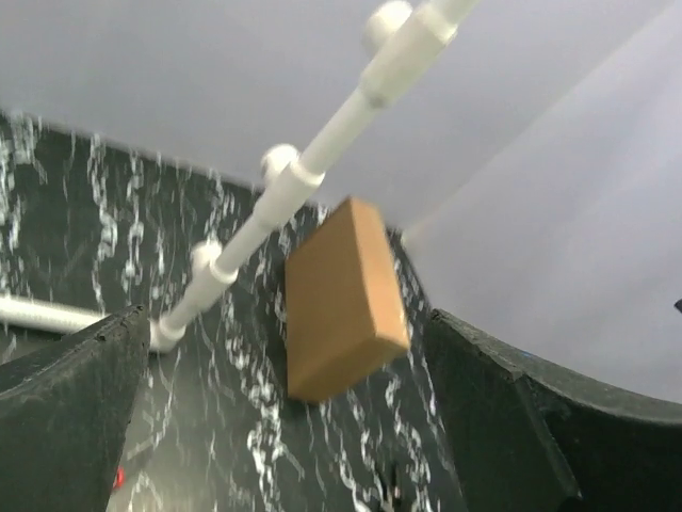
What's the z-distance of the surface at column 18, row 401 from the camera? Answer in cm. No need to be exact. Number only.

7

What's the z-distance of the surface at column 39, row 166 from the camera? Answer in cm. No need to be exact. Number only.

61

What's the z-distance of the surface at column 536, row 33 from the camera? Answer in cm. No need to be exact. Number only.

84

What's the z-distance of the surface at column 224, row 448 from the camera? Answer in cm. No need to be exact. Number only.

54

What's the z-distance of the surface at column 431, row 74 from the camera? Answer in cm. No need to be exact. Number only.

85

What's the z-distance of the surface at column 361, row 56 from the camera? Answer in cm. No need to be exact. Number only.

77

